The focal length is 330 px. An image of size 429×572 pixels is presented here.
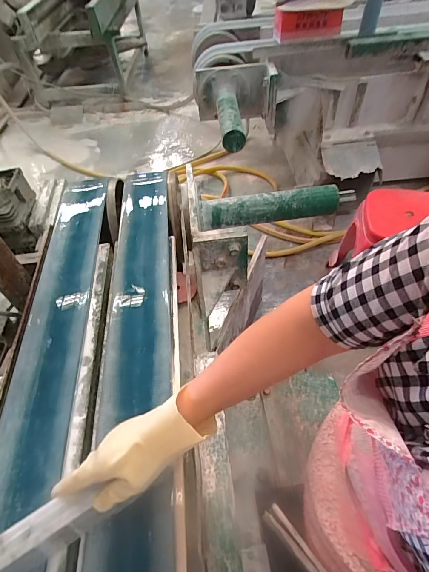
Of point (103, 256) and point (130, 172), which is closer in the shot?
point (103, 256)

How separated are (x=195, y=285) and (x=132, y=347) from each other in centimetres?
29.9

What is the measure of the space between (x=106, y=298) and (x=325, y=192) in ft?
2.288

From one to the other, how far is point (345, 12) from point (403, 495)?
1806mm

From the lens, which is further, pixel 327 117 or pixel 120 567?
pixel 327 117

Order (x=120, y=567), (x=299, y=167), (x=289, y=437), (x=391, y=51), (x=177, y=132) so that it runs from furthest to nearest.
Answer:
(x=177, y=132) → (x=299, y=167) → (x=391, y=51) → (x=289, y=437) → (x=120, y=567)

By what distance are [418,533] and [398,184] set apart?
2.086 m

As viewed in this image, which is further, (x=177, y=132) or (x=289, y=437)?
(x=177, y=132)

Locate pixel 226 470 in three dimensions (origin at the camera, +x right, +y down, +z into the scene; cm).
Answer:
(1.7, 25.8, 45.9)

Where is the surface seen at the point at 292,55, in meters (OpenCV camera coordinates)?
(0.341, -1.007, 1.437)

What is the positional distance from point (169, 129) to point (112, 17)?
0.770 meters

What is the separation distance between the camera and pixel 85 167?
2305 millimetres

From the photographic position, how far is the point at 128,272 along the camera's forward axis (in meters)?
0.681

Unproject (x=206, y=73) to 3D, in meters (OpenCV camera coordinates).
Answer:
(-0.036, -0.931, 1.441)

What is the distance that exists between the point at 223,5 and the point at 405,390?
2093mm

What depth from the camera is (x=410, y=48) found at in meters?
1.395

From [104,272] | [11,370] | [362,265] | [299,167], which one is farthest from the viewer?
[299,167]

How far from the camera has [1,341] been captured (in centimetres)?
84.0

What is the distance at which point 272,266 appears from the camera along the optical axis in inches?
65.96

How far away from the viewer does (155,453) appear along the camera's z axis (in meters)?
0.336

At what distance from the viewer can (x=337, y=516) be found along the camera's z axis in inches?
20.68

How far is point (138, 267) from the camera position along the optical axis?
692 millimetres

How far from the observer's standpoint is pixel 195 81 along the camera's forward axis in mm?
1524
